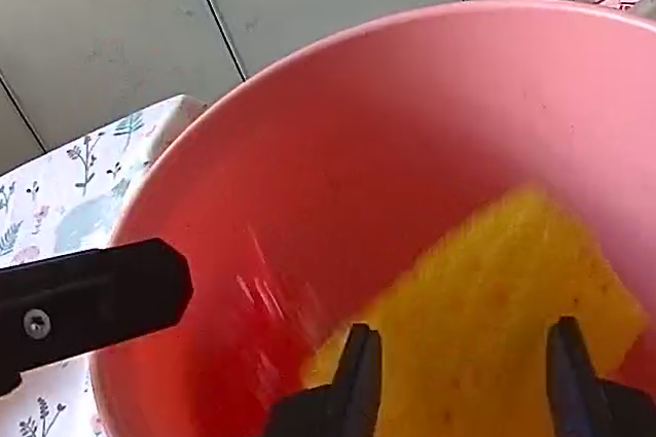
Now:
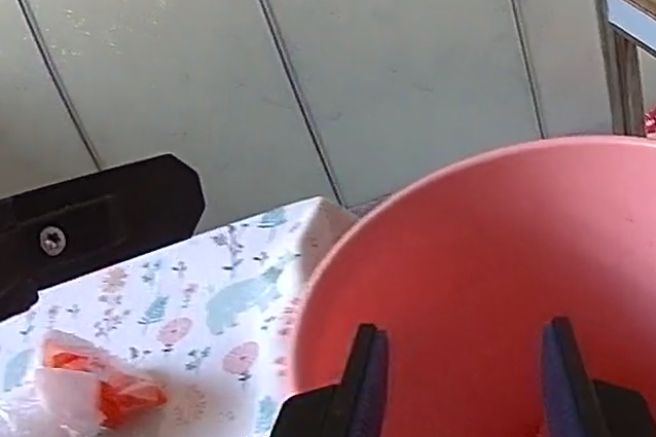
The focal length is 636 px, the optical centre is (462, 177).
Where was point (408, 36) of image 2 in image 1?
out of view
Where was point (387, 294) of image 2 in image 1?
[240, 204]
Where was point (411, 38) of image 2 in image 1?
out of view
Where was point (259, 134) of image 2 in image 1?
[173, 47]
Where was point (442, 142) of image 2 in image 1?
hidden
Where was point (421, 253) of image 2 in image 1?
[282, 152]
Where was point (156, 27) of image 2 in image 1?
out of view
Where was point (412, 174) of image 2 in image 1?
hidden
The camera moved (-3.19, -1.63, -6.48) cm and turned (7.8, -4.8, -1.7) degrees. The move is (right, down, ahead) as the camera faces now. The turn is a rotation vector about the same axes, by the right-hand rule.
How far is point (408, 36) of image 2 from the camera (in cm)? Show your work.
In image 1: out of view, so can't triangulate
Estimated depth ≈ 104.2 cm
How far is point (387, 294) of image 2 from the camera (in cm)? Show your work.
In image 1: (240, 204)
Lens distortion: too large to triangulate
Estimated depth ≈ 31.3 cm
